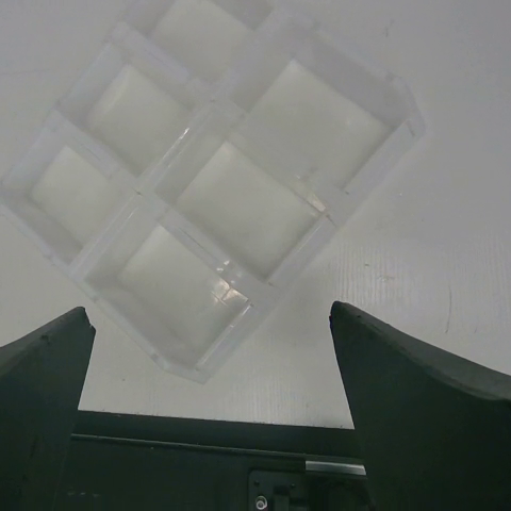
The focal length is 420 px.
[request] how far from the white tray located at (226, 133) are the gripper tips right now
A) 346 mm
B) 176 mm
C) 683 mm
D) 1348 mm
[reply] A)
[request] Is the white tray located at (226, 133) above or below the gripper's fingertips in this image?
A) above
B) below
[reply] A)
